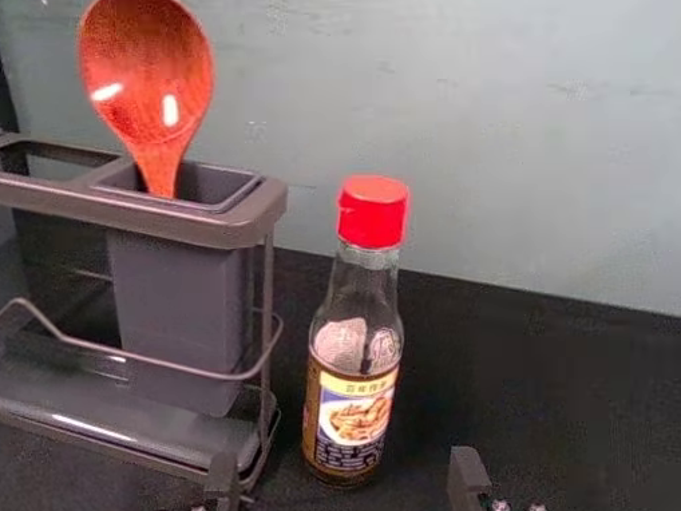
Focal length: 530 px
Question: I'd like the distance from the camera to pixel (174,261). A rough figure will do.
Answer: Around 22 centimetres.

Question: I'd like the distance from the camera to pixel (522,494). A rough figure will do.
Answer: Around 30 centimetres.

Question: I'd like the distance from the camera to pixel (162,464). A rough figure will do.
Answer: Around 28 centimetres.

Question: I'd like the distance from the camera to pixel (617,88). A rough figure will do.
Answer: Around 68 centimetres.

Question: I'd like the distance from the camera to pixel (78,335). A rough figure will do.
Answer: Around 39 centimetres.

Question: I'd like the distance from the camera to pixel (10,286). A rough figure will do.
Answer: Around 30 centimetres.

